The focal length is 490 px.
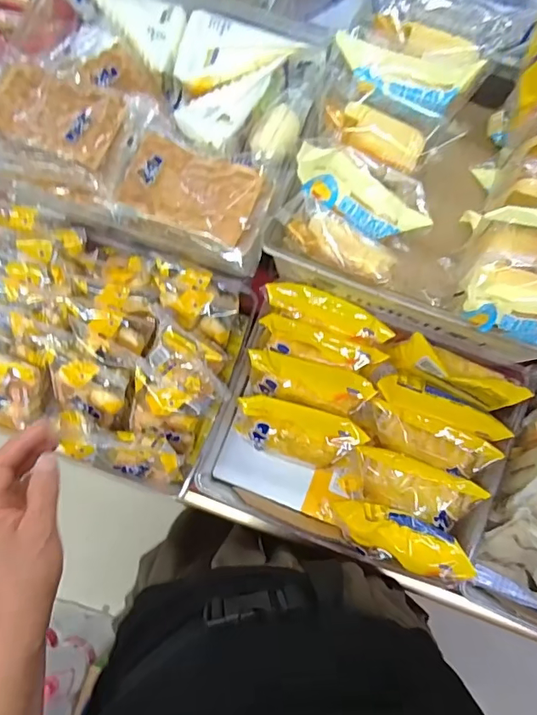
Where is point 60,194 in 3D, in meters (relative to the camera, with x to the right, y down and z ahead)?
(-0.206, -0.159, 0.491)

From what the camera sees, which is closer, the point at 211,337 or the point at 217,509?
the point at 211,337

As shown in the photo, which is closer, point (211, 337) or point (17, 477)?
point (17, 477)

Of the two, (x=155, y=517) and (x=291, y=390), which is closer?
(x=291, y=390)

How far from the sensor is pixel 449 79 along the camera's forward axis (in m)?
0.440

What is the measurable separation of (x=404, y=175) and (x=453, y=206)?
0.106 metres

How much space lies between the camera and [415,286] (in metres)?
0.503

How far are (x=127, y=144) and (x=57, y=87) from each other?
0.295ft

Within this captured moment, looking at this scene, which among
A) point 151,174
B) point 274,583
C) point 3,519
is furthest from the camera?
point 151,174

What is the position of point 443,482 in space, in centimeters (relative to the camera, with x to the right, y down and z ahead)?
(18.7, 13.6, 51.5)

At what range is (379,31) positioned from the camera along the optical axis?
1.507 ft

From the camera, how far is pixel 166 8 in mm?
520

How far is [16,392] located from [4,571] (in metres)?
0.240

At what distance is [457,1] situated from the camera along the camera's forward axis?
0.475m

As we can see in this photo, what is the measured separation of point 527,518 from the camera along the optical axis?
0.477 metres

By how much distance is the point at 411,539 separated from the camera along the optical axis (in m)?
0.486

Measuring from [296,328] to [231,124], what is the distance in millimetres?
208

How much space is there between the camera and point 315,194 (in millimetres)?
448

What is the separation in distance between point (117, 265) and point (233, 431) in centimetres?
22.5

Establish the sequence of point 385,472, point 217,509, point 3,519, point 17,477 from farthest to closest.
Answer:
point 217,509, point 385,472, point 17,477, point 3,519

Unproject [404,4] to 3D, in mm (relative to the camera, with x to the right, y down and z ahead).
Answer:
(124, -319, 480)

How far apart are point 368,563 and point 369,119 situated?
1.380 feet

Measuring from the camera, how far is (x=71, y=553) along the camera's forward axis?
4.071ft
